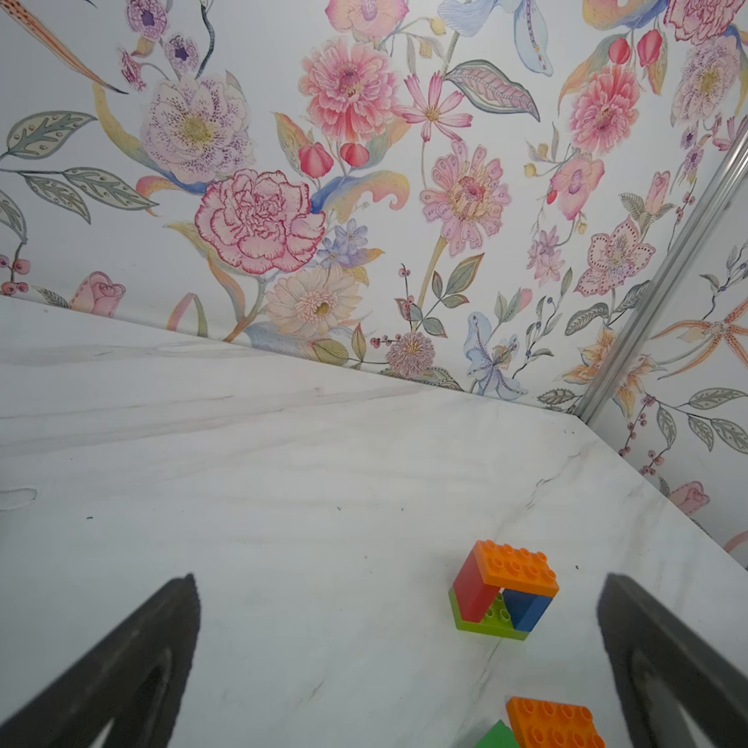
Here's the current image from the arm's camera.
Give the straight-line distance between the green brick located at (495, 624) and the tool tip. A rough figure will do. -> 29 cm
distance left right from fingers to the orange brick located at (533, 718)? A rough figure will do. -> right 9 cm
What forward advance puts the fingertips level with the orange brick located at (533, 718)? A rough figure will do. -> 9 cm
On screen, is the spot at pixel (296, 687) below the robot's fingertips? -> yes
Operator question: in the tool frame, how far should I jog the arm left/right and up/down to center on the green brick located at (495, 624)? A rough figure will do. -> right 8 cm, down 23 cm
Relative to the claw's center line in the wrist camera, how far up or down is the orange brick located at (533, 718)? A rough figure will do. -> down 24 cm
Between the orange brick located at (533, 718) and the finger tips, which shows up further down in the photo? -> the orange brick located at (533, 718)
